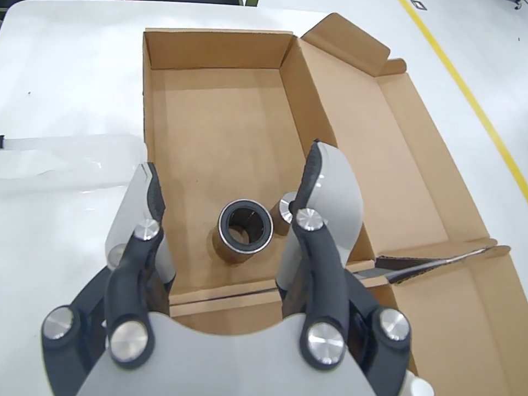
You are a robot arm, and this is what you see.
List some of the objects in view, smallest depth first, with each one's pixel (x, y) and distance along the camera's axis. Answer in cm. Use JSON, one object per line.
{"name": "small silver cylinder", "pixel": [281, 213], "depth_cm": 27.1}
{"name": "small silver cylinder", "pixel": [244, 228], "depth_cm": 28.3}
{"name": "brown cardboard box", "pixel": [229, 116], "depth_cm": 37.0}

